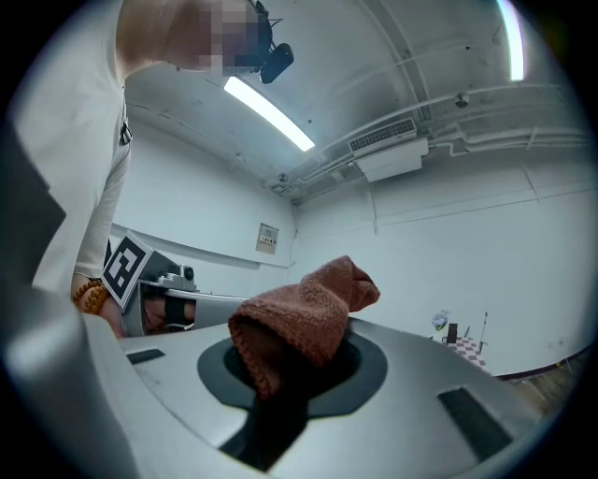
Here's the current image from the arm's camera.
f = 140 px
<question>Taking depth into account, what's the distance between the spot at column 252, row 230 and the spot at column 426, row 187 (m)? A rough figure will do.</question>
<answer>2.9 m</answer>
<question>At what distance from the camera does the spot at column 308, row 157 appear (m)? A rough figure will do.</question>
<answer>2.0 m</answer>
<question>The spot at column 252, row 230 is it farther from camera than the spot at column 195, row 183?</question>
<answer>Yes</answer>
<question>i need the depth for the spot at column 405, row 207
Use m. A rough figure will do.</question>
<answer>1.7 m</answer>
